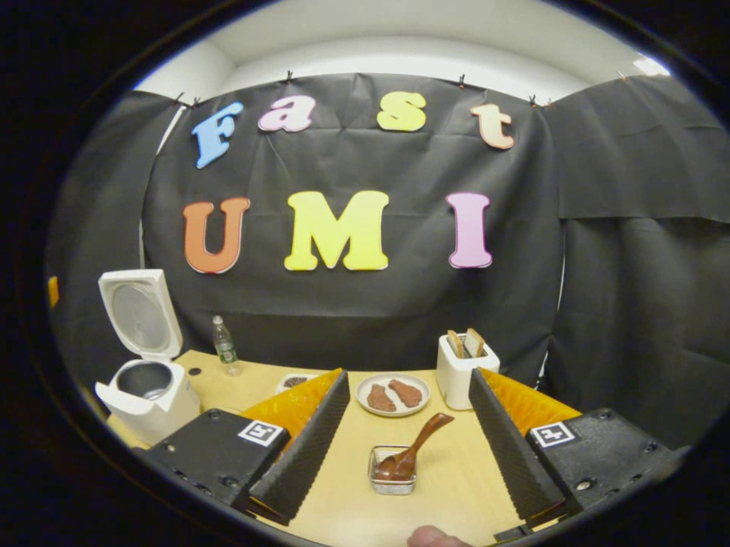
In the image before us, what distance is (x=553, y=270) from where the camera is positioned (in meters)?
0.785

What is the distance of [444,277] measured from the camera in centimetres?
81.2

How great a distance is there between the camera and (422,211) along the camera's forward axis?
0.818 meters

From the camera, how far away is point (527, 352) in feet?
2.709

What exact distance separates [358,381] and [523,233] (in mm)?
850

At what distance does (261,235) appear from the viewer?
2.646 feet

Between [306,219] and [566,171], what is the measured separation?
108.1cm

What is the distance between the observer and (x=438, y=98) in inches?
30.07

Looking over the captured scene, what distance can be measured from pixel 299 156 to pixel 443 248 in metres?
0.659

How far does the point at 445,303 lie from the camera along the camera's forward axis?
82.4cm

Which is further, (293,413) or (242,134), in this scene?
(242,134)

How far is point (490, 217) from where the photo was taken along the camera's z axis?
782 mm

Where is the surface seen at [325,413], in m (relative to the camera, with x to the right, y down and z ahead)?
(-0.022, 0.074, 0.097)

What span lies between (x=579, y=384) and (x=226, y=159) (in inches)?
68.27

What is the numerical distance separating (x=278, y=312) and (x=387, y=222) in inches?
20.39

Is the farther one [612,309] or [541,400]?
[612,309]

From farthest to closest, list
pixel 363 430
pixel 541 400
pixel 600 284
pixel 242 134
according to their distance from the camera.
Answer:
pixel 242 134
pixel 600 284
pixel 363 430
pixel 541 400

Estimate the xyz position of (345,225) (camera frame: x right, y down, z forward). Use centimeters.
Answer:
(-7.0, -18.7, 82.9)

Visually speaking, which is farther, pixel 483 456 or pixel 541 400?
pixel 483 456

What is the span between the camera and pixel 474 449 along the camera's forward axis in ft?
1.125

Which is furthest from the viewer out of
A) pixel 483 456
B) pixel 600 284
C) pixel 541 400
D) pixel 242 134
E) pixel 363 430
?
pixel 242 134

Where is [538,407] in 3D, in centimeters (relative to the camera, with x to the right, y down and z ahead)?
(7.3, 6.9, 7.2)

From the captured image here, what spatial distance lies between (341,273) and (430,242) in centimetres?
32.7
